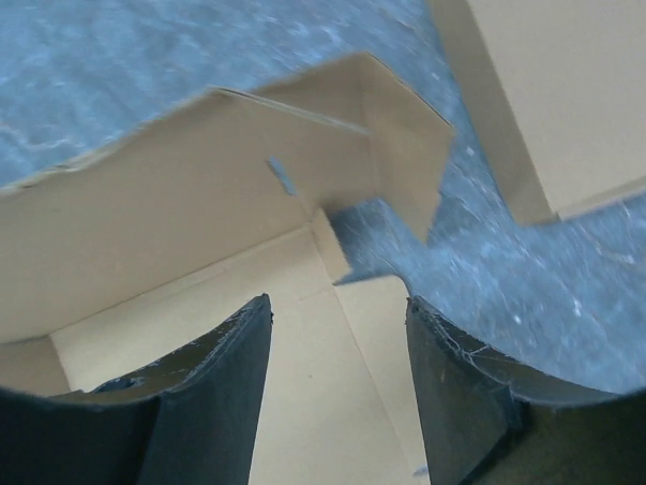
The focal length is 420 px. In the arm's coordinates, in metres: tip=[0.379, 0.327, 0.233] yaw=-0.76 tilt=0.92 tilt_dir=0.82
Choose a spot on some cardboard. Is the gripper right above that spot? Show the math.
Cardboard: at (572, 85)
Where the gripper would land: (340, 286)
Gap right in the picture ≈ 0.169 m
Gap up in the picture ≈ 0.148 m
Picture right, in the arm's axes = (cos(yaw), sin(yaw)) = (cos(-0.76), sin(-0.76)) = (0.725, -0.689)
Picture up, in the arm's axes = (-sin(yaw), cos(yaw)) = (0.689, 0.725)
Move = gap right × picture right + gap up × picture up = 0.169 × (0.725, -0.689) + 0.148 × (0.689, 0.725) = (0.224, -0.009) m
New position = tip + move = (0.379, 0.327) + (0.224, -0.009) = (0.603, 0.318) m
Length of the move = √(0.224² + (-0.009)²) = 0.224 m
Lined up (within 0.02 m)? 0.224 ≥ 0.02, so no
